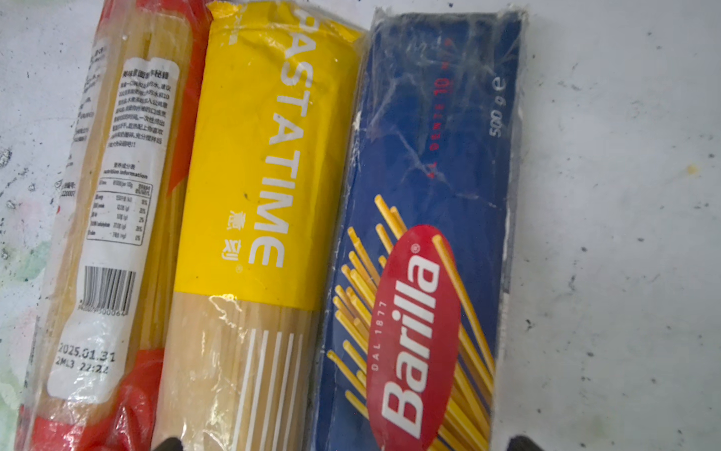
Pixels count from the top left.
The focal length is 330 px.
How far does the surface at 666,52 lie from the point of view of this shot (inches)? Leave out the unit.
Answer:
6.8
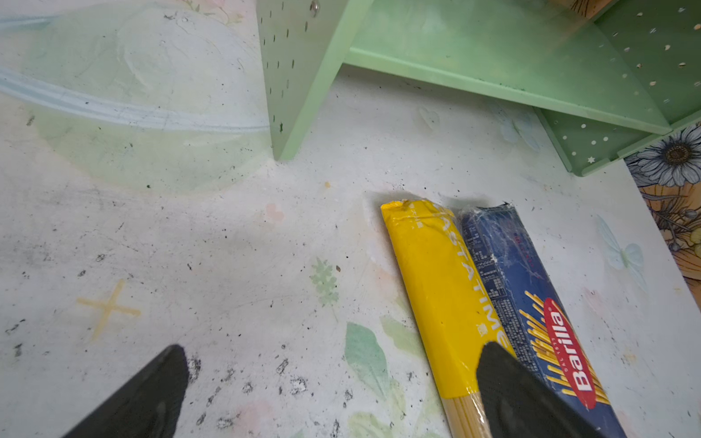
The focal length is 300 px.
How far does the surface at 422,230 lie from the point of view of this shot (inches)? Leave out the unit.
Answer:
10.8
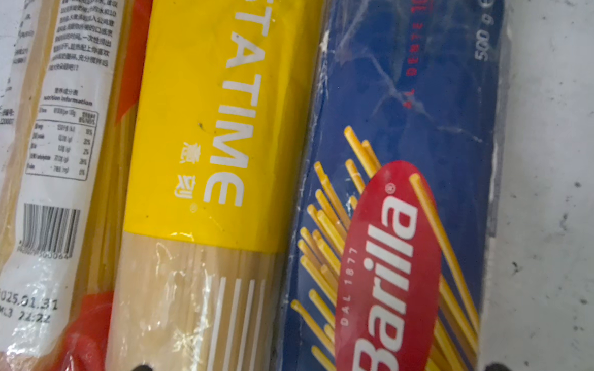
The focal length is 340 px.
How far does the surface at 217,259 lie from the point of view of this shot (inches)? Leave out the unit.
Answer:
5.4
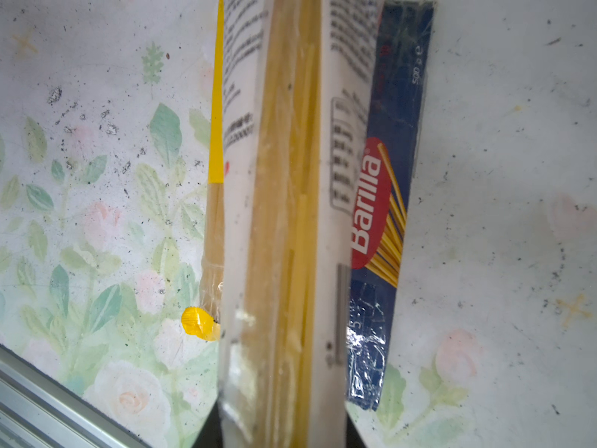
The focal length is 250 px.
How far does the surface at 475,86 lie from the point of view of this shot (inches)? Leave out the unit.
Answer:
8.5
